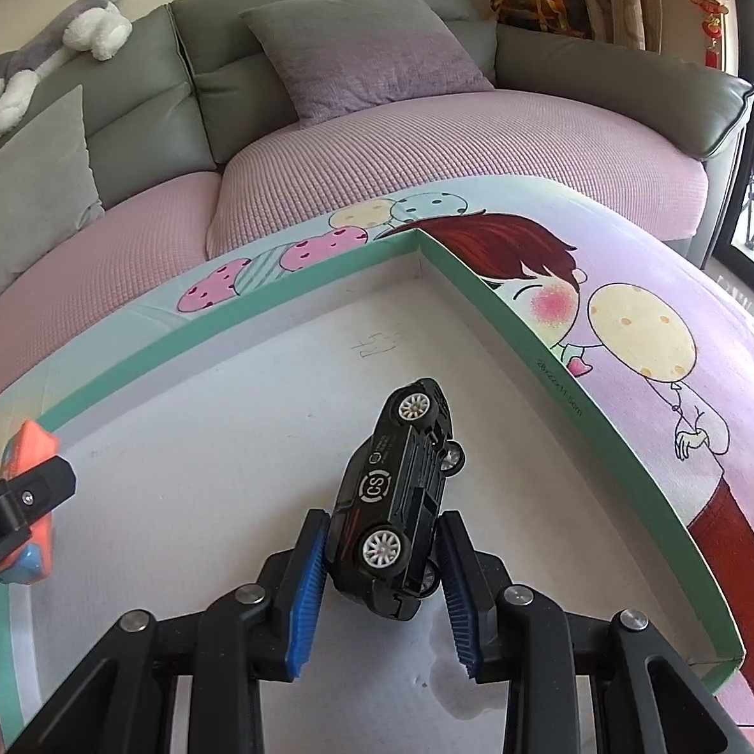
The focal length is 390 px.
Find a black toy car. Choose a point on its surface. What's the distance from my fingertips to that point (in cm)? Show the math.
Where the fingertips would meet: at (382, 526), depth ≈ 12.9 cm
Black toy car: at (380, 536), depth ≈ 9.4 cm
Forward = object depth - fingertip depth = 9.4 - 12.9 = -3.5 cm
Right of the fingertips ≈ -0.1 cm
Down from the fingertips ≈ -0.7 cm
Total distance = sqrt(forward^2 + right^2 + down^2) = sqrt((-3.5)^2 + (-0.1)^2 + (-0.7)^2) = 3.6 cm
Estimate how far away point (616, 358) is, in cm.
15.1
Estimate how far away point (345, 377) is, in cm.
17.8
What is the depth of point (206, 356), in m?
0.19
